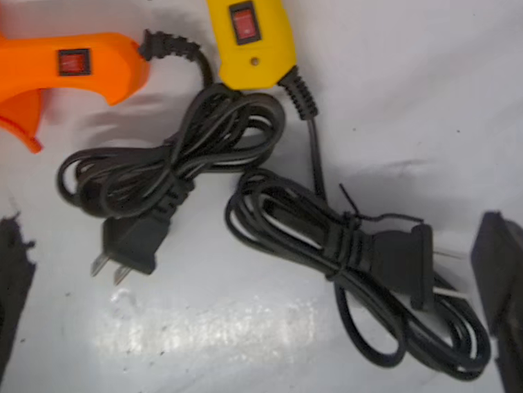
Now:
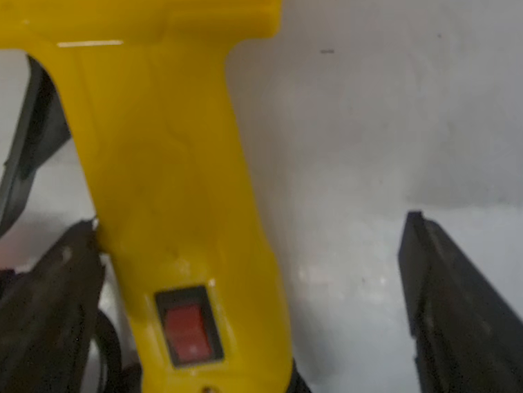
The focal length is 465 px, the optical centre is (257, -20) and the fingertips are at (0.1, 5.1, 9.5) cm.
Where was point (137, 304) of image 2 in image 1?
[219, 15]
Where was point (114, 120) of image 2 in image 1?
out of view
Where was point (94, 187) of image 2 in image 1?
out of view
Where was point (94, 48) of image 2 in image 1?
out of view
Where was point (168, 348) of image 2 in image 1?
[235, 34]
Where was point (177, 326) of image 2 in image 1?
[239, 21]
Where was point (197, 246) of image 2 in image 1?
out of view
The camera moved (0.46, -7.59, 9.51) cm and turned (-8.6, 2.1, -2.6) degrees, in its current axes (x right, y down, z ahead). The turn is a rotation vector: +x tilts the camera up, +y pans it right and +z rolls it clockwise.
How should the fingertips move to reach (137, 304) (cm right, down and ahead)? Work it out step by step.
Same point in image 1: (219, 15)
Lens distortion: small
Without the rotation = (219, 15) rotated by (8.6, -2.1, 2.6) degrees = (202, -57)
Parallax in y = -57 − 304 = -361 px
Pixels from centre = -57 − (-20) = -37 px
Depth = (focal length × move down − pixels from centre × move ahead) ÷ parallax = (465 × (-7.59) − (-37) × 9.51) ÷ (-361) = (-3529.35 − (-351.87)) ÷ (-361) = -3177.48 ÷ (-361) = 8.8 cm
Right of the camera ≈ -2.3 cm
Down from the camera ≈ 5.7 cm
From the fingertips = (right, down, depth) − fingertips = (-2.3, 5.7, 8.8) − (0.1, 5.1, 9.5) = (-2.4, 0.6, -0.7) cm
Between the fingers? maybe
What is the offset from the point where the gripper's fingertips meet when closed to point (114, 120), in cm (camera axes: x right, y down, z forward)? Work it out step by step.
Same point in image 1: out of view, so can't triangulate
Estimated depth ≈ 8.1 cm
Right of the camera = (x − centre x) × depth ÷ focal length = (114 − 257) × 8.1 ÷ 465 = -2.5 cm
Down from the camera = (y − centre y) × depth ÷ focal length = (120 − (-20)) × 8.1 ÷ 465 = 2.4 cm
From the fingertips = (right, down, depth) − fingertips = (-2.5, 2.4, 8.1) − (0.1, 5.1, 9.5) = (-2.6, -2.7, -1.4) cm
Between the fingers? no
